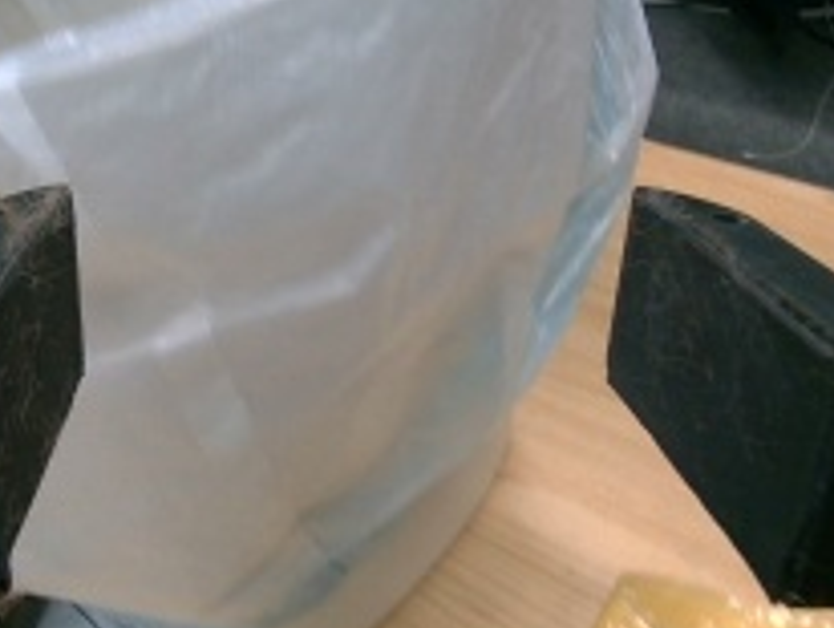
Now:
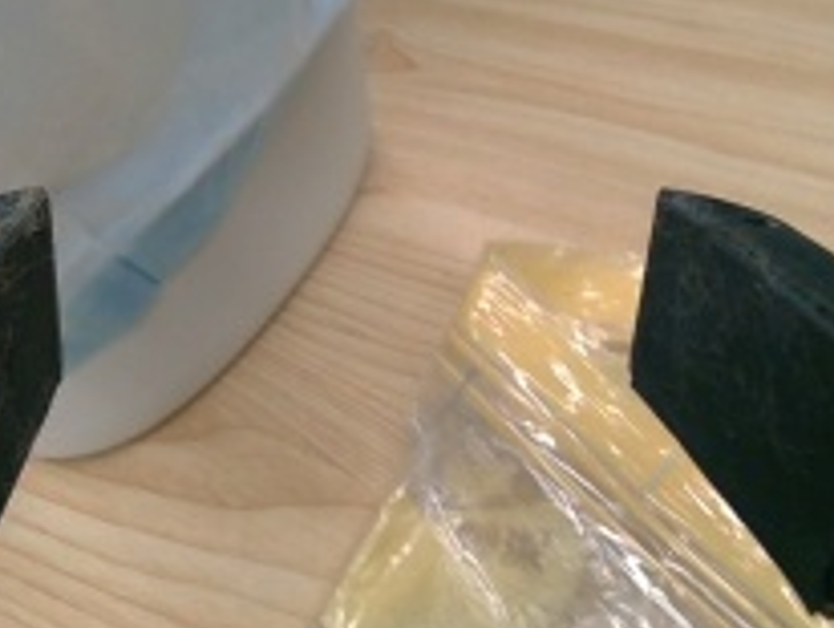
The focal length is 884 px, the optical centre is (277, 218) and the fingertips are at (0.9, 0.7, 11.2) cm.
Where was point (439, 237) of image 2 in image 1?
[564, 533]
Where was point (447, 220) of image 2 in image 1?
[571, 517]
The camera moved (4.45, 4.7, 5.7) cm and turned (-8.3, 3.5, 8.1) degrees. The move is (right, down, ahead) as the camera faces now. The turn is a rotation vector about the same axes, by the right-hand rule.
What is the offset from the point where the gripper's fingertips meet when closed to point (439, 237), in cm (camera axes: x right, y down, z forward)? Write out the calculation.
Match in image 1: (564, 533)
Lens distortion: small
With the camera's turn undone = (564, 533) rotated by (8.3, -3.5, -8.1) degrees = (527, 354)
Shift in y = 354 - 237 = 117 px
Pixels from centre = 354 - 218 = 136 px
Depth = (focal length × move down - pixels from centre × move ahead) / shift = (884 × 4.7 - 136 × 5.7) / 117 = (4154.8 - 775.2) / 117 = 3379.6 / 117 = 28.9 cm
Right of the camera = (x - centre x) × depth / focal length = (439 - 277) × 28.9 / 884 = 5.3 cm
Down from the camera = (y - centre y) × depth / focal length = (237 - 218) × 28.9 / 884 = 0.6 cm
Offset = (right, down, depth) - fingertips = (5.3, 0.6, 28.9) - (0.9, 0.7, 11.2) = (4.4, -0.1, 17.7) cm
Would closing now pinch that exact spot? no
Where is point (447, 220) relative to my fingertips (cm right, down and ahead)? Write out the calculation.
Match in image 1: (571, 517)
Lens distortion: small
With the camera's turn undone = (571, 517) rotated by (8.3, -3.5, -8.1) degrees = (532, 338)
Shift in y = 338 - 220 = 118 px
Pixels from centre = 338 - 218 = 120 px
Depth = (focal length × move down - pixels from centre × move ahead) / shift = (884 × 4.7 - 120 × 5.7) / 118 = (4154.8 - 684) / 118 = 3470.8 / 118 = 29.4 cm
Right of the camera = (x - centre x) × depth / focal length = (447 - 277) × 29.4 / 884 = 5.7 cm
Down from the camera = (y - centre y) × depth / focal length = (220 - 218) × 29.4 / 884 = 0.1 cm
Offset = (right, down, depth) - fingertips = (5.7, 0.1, 29.4) - (0.9, 0.7, 11.2) = (4.8, -0.6, 18.2) cm
Would closing now pinch that exact spot? no
